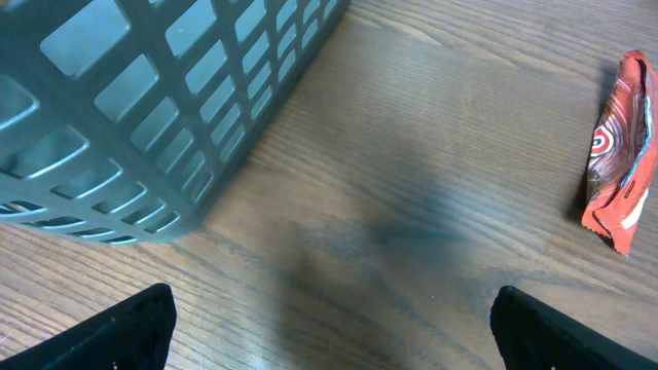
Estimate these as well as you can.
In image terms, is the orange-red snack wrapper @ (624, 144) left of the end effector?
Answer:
No.
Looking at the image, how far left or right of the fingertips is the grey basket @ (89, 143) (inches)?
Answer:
Measured left/right from the fingertips, the grey basket @ (89, 143) sits 3 inches left.
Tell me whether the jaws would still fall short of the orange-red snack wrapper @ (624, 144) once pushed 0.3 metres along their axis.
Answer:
No.
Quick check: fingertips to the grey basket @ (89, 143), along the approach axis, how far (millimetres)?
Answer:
Measured along the approach axis, the fingertips are short of the grey basket @ (89, 143) by 31 millimetres.
